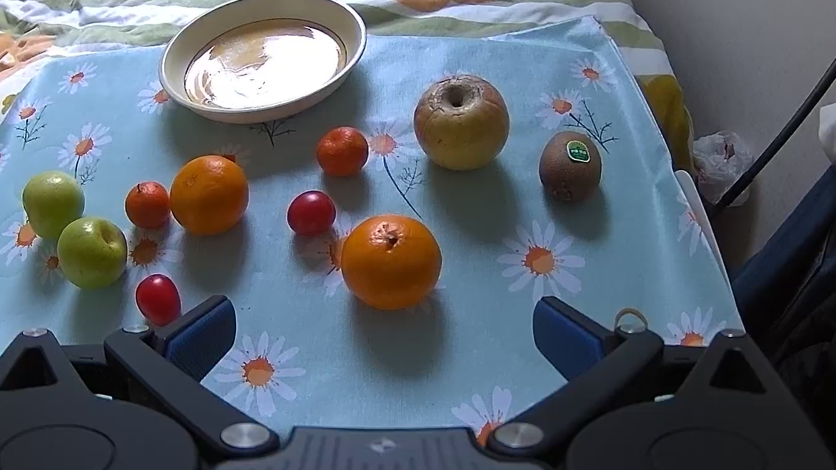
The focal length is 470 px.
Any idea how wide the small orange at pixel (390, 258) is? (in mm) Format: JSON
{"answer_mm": 61}
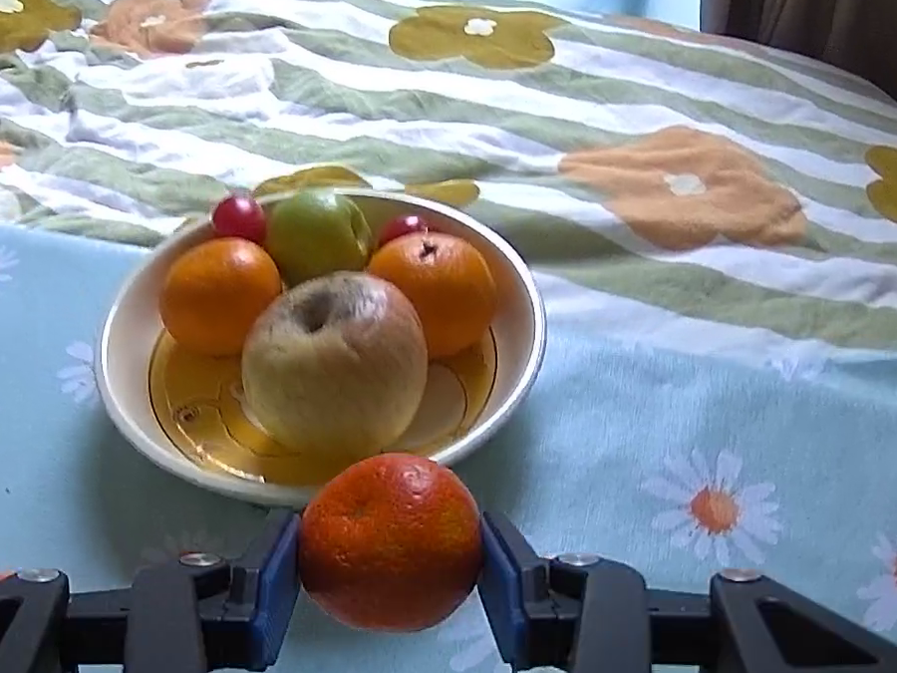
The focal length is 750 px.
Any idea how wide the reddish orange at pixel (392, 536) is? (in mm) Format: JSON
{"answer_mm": 32}
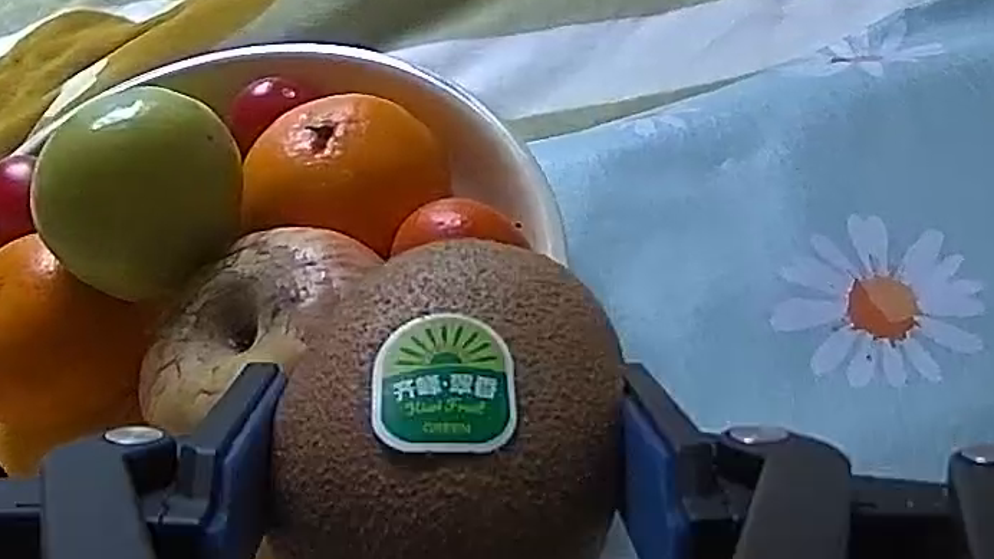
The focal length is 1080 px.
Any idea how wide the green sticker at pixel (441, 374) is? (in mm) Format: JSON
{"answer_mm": 16}
